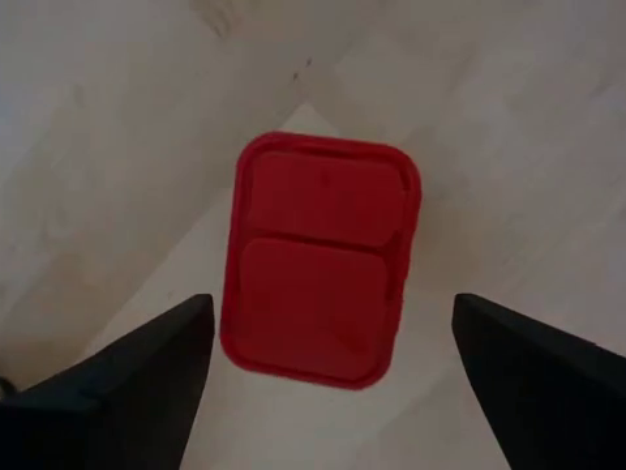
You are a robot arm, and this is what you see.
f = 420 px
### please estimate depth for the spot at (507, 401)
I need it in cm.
The camera sees the spot at (507, 401) at a depth of 8.5 cm.

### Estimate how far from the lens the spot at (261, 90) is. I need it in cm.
The z-distance from the camera to the spot at (261, 90) is 18.7 cm.

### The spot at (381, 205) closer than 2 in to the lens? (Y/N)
N.

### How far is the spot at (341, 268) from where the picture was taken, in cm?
Along the camera's viewing axis, the spot at (341, 268) is 10.9 cm out.

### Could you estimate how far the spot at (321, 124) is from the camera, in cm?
From the lens, the spot at (321, 124) is about 18.7 cm away.

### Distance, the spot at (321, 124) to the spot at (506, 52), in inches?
The spot at (321, 124) and the spot at (506, 52) sit about 3.2 in from each other.

